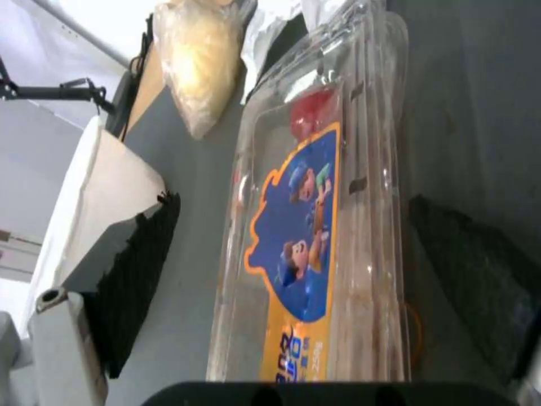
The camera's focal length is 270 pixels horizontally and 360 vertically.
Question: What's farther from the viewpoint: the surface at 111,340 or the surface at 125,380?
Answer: The surface at 125,380.

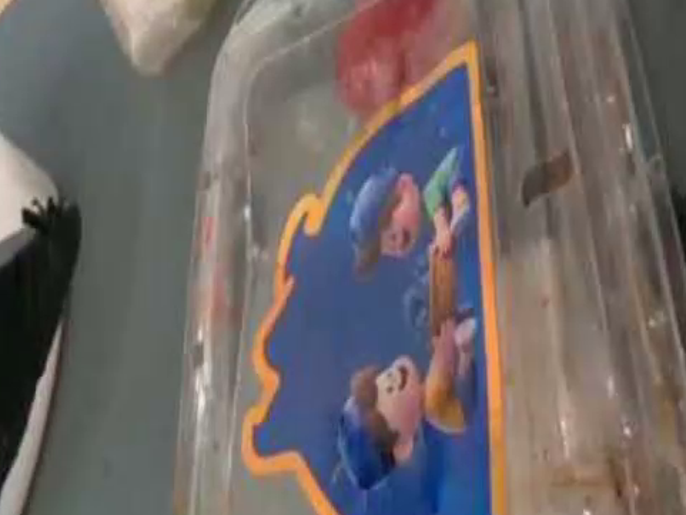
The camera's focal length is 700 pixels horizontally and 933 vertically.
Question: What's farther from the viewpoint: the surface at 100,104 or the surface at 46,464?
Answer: The surface at 100,104.

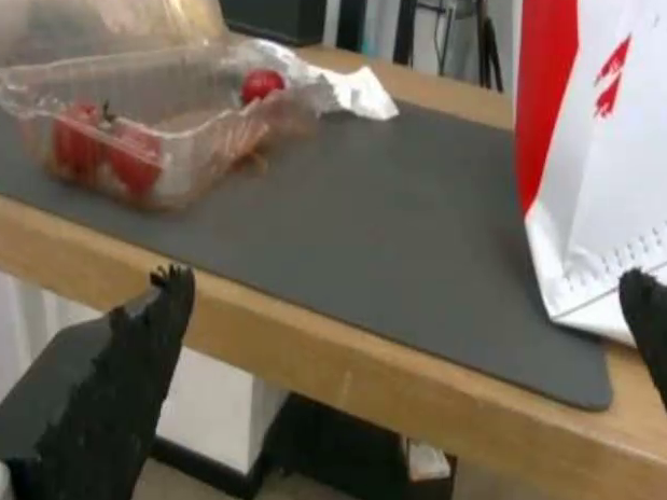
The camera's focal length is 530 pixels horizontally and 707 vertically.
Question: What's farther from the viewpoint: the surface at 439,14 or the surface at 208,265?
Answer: The surface at 439,14.

